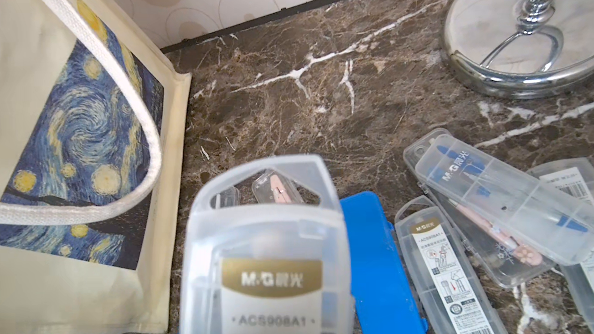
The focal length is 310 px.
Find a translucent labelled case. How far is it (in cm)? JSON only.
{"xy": [547, 218], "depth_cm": 22.3}
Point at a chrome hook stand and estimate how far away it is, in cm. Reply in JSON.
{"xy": [529, 42], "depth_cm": 27.5}
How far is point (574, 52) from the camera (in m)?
0.258
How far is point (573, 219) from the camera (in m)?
0.216
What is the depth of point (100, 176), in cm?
29.5
